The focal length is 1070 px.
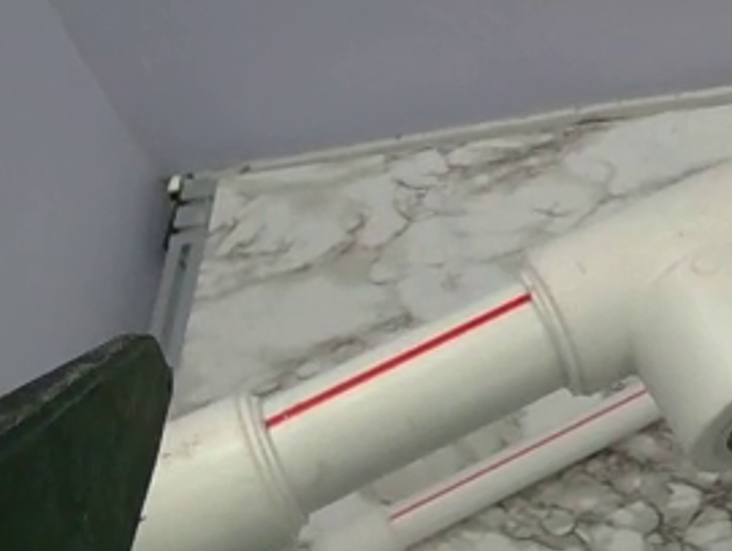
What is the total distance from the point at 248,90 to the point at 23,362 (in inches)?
10.46

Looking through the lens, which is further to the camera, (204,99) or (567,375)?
(204,99)

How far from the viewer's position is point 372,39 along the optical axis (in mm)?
783

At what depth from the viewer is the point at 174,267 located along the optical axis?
0.846 meters

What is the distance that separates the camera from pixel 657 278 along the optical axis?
206 mm

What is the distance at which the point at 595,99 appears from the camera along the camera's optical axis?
0.811 m

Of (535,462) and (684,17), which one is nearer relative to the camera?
(535,462)

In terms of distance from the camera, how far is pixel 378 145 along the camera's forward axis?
2.777ft

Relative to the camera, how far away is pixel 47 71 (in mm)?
762

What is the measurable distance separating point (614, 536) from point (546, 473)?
0.053 m

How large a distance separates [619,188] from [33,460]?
2.201ft

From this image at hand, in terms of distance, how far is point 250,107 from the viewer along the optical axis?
84.6 centimetres

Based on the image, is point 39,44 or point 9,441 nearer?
point 9,441

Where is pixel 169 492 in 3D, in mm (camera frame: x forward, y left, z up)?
(209, 36, -40)

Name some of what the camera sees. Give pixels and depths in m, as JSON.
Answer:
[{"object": "bare socket", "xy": [725, 373], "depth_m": 0.192}]

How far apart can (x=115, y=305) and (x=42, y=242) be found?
0.318 feet

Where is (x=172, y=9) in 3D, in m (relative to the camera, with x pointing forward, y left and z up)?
(0.776, 0.136, 0.189)

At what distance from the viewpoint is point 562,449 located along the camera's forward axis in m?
0.610
